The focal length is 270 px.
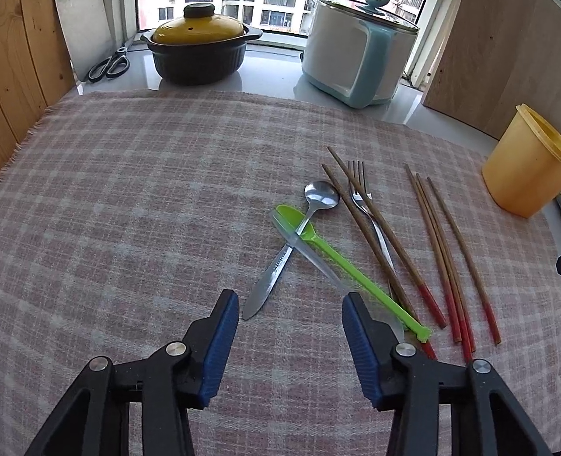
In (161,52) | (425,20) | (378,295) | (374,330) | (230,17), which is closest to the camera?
(374,330)

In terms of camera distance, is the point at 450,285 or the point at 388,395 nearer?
the point at 388,395

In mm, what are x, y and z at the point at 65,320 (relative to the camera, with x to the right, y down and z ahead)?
(-180, 77, 161)

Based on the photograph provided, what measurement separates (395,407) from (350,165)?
27.0 centimetres

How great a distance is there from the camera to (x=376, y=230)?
0.245 meters

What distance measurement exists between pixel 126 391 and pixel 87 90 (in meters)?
0.509

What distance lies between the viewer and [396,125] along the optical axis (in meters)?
0.364

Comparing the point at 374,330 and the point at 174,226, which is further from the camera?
the point at 174,226

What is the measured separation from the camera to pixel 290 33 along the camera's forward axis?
1.562 ft

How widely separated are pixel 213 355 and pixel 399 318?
0.562 feet

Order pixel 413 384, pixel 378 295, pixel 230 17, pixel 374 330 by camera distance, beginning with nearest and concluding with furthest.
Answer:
1. pixel 413 384
2. pixel 374 330
3. pixel 378 295
4. pixel 230 17

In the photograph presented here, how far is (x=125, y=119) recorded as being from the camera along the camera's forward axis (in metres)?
0.297

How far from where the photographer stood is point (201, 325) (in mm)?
88

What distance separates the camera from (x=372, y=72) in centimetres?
28.8

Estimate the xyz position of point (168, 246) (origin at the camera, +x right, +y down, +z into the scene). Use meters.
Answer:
(-0.095, 0.016, 0.214)

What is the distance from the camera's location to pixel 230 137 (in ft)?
0.966

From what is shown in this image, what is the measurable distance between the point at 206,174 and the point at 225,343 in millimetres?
202

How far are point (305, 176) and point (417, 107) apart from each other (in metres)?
0.330

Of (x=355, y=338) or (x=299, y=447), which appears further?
(x=299, y=447)

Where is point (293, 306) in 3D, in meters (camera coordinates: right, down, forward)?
(0.010, 0.061, 0.201)

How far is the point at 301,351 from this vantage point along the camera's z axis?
7.22 inches

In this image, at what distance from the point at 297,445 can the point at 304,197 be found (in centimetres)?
21.8

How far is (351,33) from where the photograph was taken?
28.3cm
